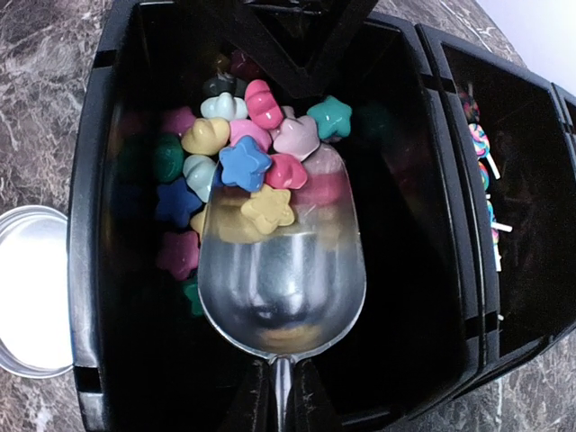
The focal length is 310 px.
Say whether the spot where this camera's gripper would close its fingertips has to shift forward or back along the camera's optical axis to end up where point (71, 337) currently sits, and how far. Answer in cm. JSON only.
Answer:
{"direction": "back", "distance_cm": 3.3}

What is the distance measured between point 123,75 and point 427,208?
111 mm

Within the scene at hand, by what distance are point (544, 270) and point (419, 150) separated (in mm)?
144

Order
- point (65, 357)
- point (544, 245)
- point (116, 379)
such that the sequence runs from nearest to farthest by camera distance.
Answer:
point (116, 379) < point (65, 357) < point (544, 245)

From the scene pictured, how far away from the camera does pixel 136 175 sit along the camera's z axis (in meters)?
0.103

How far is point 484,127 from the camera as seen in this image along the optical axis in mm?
187

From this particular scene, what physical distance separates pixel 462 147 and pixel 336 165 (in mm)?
57

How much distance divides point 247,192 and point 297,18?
73 millimetres

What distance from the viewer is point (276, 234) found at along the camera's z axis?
0.414 ft

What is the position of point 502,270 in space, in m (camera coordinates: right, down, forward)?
(0.162, 0.039, 0.182)

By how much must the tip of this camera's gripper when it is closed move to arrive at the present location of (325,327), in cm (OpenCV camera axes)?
(1.5, -1.5, 0.3)

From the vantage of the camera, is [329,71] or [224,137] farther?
[224,137]

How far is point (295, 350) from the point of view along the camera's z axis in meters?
0.088

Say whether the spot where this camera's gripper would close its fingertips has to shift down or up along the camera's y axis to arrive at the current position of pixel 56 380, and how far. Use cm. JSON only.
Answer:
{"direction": "down", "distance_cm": 3.2}

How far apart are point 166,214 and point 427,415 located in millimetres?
196

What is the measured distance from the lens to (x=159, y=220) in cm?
13.2

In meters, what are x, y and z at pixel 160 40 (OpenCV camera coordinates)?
(-0.047, -0.069, 0.101)

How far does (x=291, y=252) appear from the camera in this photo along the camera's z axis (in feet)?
0.398

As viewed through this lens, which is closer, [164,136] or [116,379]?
[116,379]

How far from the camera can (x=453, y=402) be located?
161 mm

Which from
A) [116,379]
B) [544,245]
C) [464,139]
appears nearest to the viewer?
[116,379]

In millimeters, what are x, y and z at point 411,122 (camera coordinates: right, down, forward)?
(50, -36, 106)

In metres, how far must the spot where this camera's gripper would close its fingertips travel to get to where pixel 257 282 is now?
0.035

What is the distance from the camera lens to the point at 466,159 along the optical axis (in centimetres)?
9.3

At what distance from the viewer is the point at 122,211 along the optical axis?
0.088 metres

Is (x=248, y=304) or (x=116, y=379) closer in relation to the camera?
(x=116, y=379)

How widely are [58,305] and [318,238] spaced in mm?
132
